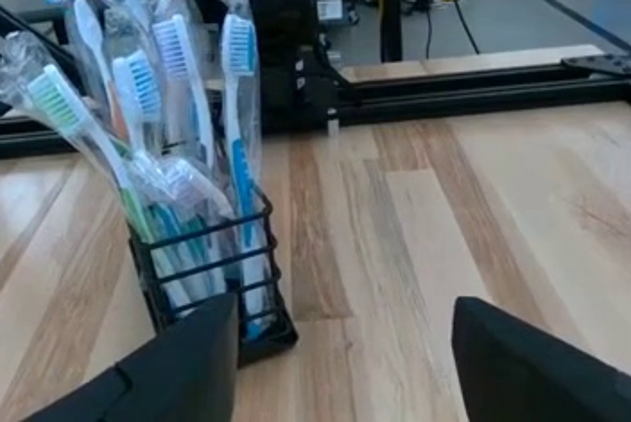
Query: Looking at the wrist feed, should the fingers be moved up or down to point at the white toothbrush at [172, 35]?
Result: up
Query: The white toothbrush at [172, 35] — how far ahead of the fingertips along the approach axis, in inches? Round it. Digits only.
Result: 8
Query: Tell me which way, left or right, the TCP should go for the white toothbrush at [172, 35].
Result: left
